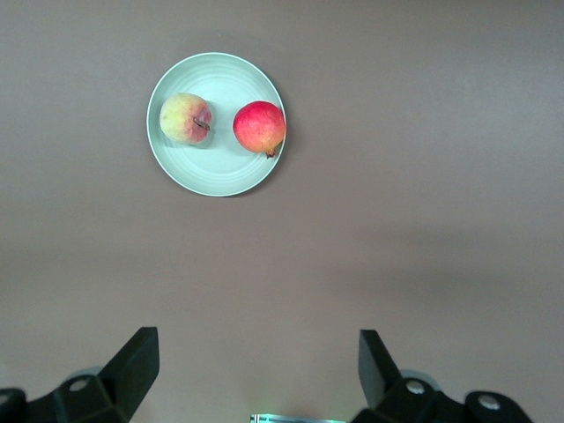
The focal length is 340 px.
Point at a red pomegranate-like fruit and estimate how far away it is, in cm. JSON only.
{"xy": [259, 126], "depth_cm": 50.5}
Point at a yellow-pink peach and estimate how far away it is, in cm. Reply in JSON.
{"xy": [185, 117], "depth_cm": 51.2}
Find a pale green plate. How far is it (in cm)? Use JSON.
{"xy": [220, 174], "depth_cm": 59.1}
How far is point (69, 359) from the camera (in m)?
0.69
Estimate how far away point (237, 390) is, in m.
0.68
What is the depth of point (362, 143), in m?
0.58
